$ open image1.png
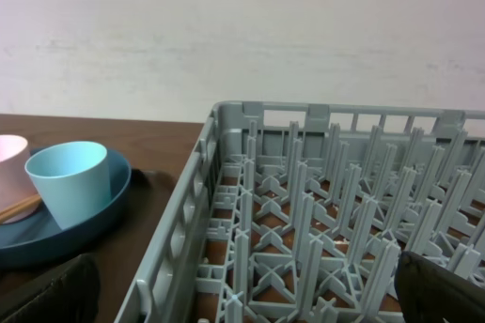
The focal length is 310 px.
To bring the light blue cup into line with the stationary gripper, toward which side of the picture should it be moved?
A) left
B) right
B)
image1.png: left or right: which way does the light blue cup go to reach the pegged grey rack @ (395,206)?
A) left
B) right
B)
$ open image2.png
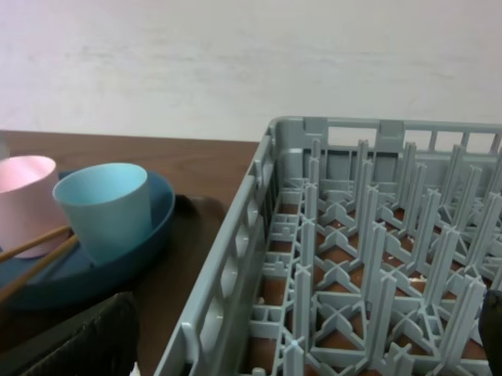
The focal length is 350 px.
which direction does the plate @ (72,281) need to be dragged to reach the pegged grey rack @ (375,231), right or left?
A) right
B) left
A)
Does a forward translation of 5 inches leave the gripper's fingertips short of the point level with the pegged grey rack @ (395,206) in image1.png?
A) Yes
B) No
A)
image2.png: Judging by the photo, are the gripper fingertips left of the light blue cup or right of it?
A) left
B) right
B)
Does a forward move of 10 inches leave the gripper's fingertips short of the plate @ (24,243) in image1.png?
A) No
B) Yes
A)
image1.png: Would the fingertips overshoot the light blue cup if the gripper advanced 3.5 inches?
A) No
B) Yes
A)
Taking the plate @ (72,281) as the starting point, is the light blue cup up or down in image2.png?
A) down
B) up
B)
